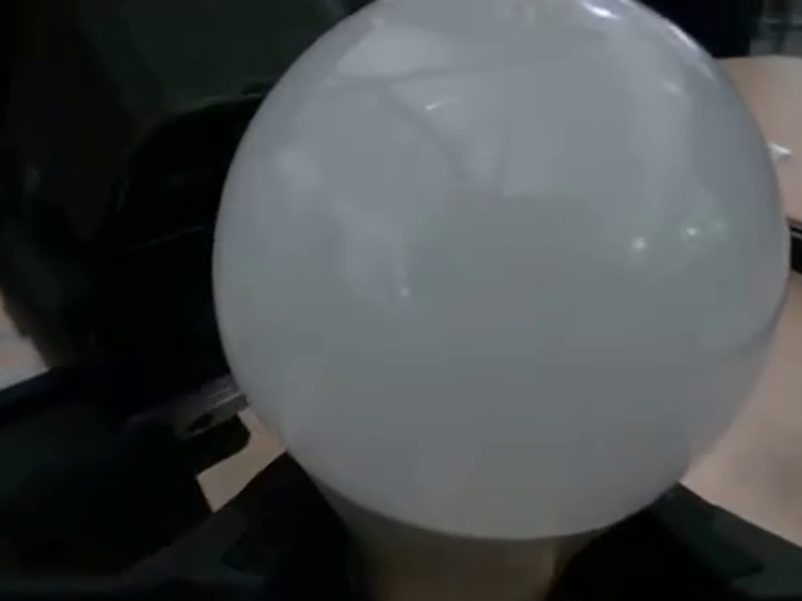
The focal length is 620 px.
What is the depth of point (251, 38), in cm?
9.8
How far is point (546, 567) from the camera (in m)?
0.07
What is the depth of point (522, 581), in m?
0.07
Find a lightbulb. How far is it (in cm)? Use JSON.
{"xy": [503, 234], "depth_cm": 5.3}
